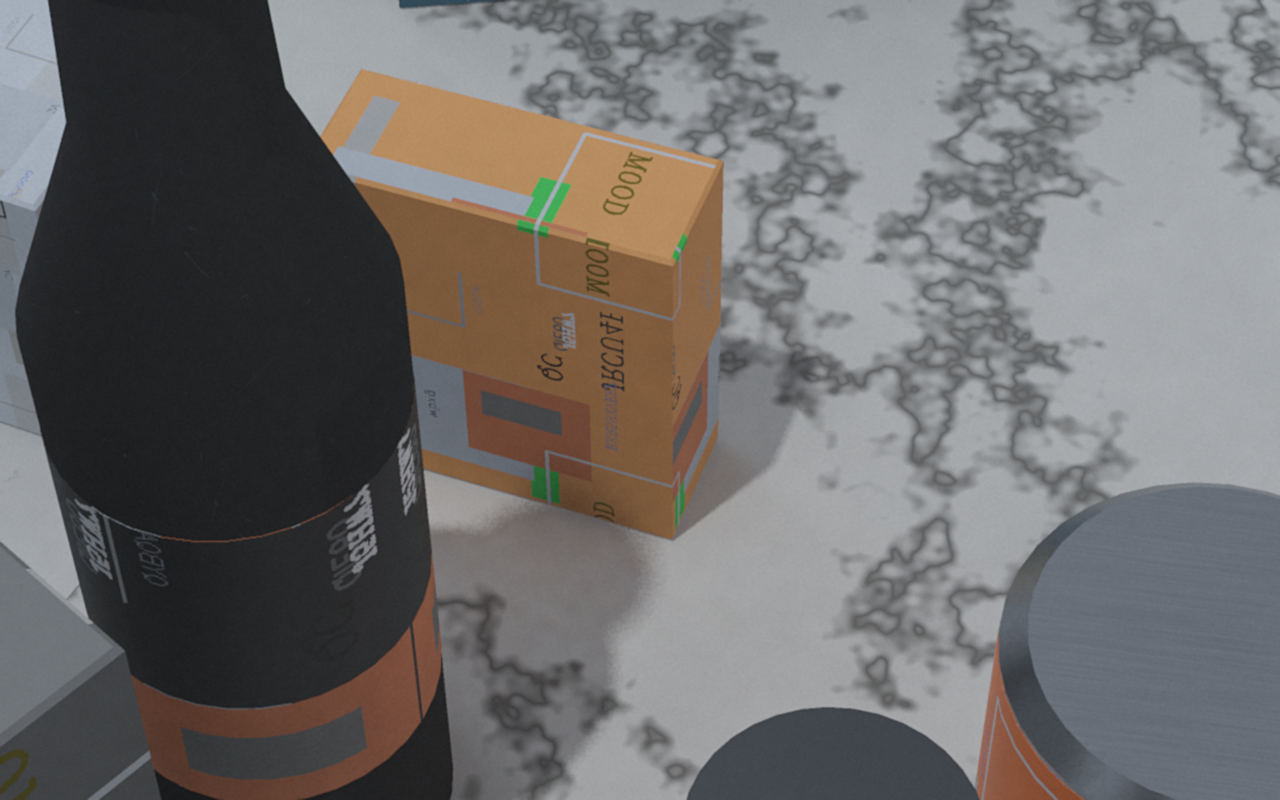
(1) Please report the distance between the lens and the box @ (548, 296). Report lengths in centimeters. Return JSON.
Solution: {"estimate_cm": 55.6}
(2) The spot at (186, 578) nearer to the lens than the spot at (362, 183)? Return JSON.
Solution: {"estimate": true}
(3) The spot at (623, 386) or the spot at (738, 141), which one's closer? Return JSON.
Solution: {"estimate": "spot at (623, 386)"}
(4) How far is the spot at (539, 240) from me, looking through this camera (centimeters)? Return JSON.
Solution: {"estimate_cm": 54.5}
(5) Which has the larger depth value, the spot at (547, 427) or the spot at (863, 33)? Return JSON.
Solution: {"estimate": "spot at (863, 33)"}
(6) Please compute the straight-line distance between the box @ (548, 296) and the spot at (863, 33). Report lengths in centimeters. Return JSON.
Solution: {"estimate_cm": 17.0}
